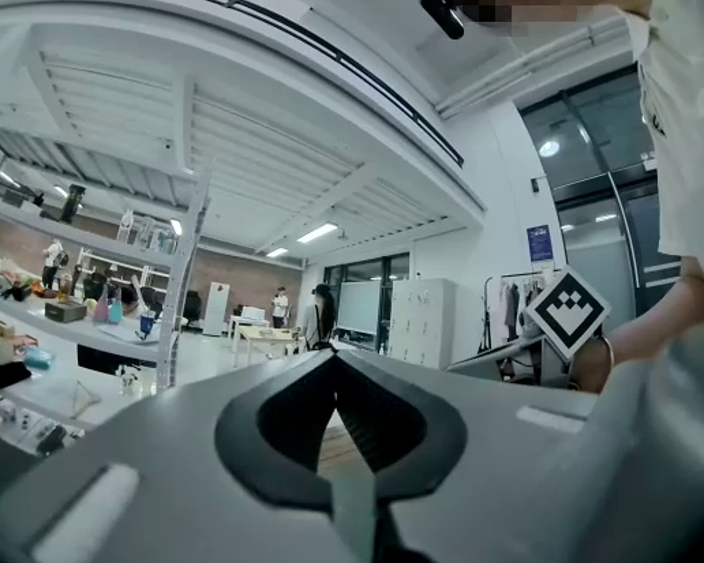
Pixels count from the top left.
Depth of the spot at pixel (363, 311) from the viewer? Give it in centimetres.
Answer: 516.3cm
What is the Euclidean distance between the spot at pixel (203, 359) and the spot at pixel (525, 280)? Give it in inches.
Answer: 207.9in
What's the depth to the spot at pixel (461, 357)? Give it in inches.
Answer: 116.4in
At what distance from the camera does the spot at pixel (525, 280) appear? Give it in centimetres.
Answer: 220.5cm
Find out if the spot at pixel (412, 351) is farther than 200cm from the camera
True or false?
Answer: true
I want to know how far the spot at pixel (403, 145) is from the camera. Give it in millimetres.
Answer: 1670mm
